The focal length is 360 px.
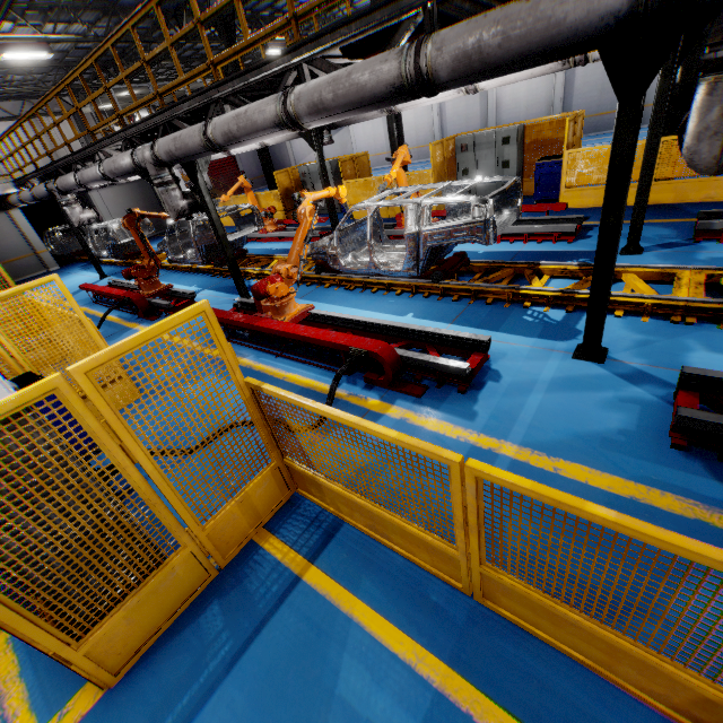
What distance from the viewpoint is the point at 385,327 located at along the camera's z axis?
604 cm

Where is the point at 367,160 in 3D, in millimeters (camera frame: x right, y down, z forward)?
(266, -8576, 15461)

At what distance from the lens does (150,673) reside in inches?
107

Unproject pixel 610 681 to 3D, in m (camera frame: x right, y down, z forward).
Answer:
(1.52, 1.95, 2.20)

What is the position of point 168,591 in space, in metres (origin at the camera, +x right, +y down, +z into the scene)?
(-1.57, 1.88, 2.95)

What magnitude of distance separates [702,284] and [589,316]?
2.37m

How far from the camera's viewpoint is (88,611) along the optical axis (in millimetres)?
2500

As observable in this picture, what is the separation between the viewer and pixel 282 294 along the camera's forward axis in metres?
6.46

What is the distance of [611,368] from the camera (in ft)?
14.8

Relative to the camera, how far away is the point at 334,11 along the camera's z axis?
21.7 metres

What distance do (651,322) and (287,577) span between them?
5689 mm

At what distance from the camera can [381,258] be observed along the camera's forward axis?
8539 mm

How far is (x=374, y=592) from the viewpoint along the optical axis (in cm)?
289

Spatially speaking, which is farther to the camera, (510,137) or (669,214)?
(510,137)

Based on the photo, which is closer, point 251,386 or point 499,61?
point 251,386

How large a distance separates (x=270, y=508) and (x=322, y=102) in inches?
189

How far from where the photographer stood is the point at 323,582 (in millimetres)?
3037

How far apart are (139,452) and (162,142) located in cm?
693

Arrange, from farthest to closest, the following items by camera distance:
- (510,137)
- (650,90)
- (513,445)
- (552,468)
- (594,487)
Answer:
(650,90)
(510,137)
(513,445)
(552,468)
(594,487)

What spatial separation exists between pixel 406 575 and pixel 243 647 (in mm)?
1350

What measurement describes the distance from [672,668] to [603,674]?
20.9 inches

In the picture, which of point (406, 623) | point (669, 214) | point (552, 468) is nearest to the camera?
point (406, 623)

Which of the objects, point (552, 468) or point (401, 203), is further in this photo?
point (401, 203)
